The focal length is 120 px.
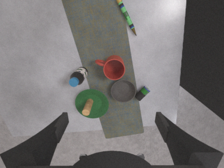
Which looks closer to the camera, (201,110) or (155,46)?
(155,46)

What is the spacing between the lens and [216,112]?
645 mm

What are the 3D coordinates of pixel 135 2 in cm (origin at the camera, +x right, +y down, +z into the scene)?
(8.1, -27.9, 42.1)

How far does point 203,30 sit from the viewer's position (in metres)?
0.673

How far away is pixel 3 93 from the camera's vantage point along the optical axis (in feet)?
1.858

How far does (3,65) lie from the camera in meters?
0.517

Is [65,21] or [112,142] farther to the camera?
[112,142]

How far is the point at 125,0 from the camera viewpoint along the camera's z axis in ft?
1.380

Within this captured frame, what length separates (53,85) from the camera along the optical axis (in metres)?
0.546

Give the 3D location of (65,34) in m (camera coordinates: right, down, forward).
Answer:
(-0.173, -0.187, 0.465)

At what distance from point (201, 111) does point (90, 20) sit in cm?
139.8

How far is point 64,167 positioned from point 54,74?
1.643 feet

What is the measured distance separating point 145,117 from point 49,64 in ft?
1.606

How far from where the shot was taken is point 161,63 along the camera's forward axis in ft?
1.631

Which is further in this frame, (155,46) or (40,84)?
(40,84)

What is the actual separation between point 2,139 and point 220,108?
213.2 cm

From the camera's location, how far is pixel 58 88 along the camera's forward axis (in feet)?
1.803
